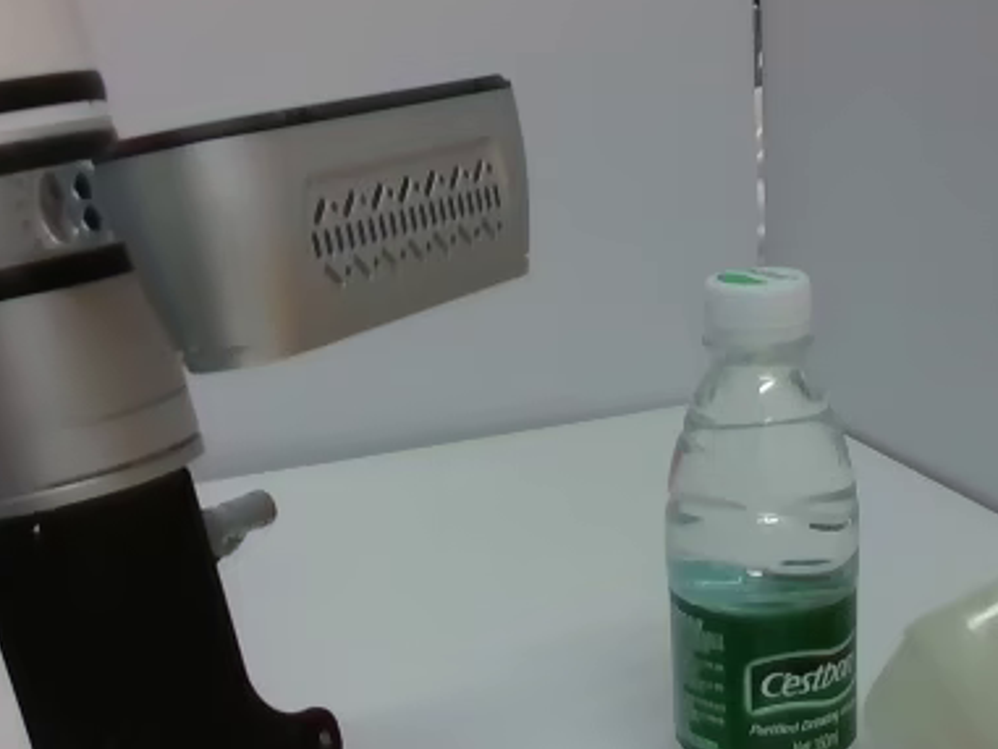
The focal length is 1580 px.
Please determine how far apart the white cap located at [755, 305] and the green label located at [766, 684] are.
11.5cm
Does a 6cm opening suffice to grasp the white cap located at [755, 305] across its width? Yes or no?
yes
